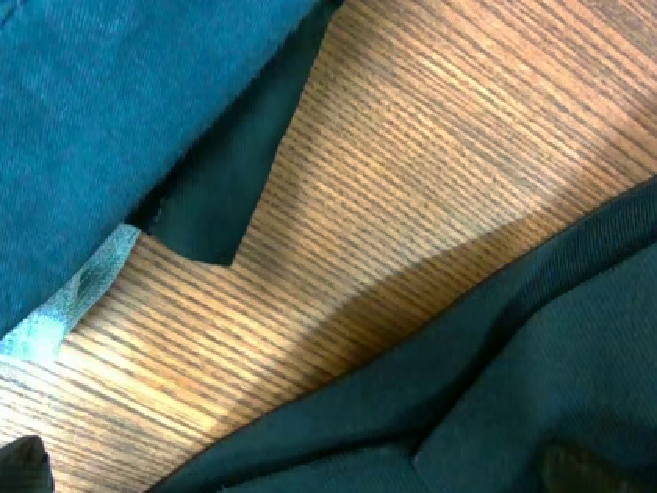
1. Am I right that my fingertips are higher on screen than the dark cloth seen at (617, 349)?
No.
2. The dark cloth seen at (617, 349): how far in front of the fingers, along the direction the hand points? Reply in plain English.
Along the gripper's pointing direction, the dark cloth seen at (617, 349) lies ahead of the fingertips by 3.7cm.
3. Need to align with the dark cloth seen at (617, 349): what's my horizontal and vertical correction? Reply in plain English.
Relative to where the gripper currently aims, the dark cloth seen at (617, 349) lies 8.2cm to the right and 0.0cm up.
